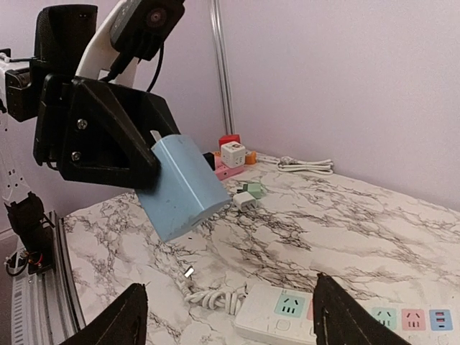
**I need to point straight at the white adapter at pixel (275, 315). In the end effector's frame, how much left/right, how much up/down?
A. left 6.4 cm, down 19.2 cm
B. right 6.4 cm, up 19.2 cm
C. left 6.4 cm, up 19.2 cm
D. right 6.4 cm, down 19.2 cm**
D

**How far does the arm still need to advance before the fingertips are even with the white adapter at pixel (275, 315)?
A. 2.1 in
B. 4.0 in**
B

